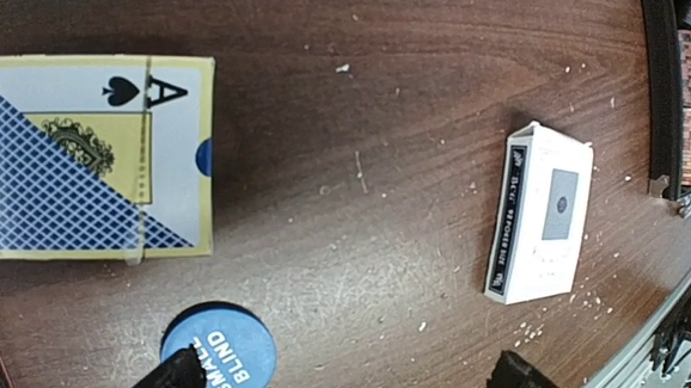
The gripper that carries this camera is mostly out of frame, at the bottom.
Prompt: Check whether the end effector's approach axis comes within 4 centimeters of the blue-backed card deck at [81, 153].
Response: No.

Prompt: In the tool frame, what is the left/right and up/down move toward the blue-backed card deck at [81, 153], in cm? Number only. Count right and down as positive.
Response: (-8.2, -4.7)

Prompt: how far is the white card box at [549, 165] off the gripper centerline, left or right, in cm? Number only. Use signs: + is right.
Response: +10.7

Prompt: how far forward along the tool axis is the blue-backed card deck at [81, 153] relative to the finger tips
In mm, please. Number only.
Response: 35

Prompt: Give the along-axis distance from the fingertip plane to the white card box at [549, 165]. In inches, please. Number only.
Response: 4.6

